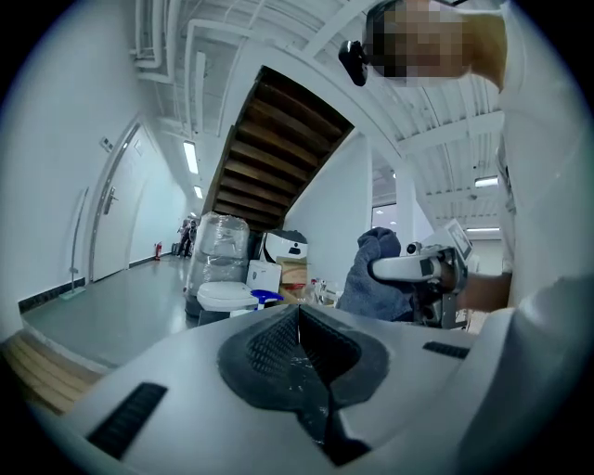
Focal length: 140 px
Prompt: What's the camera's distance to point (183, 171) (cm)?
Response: 301.9 cm.

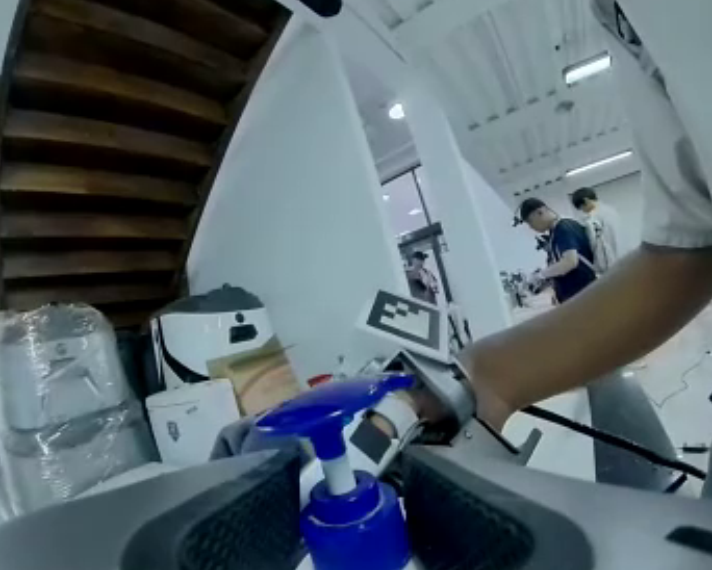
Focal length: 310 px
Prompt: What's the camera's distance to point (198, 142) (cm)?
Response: 165.8 cm.

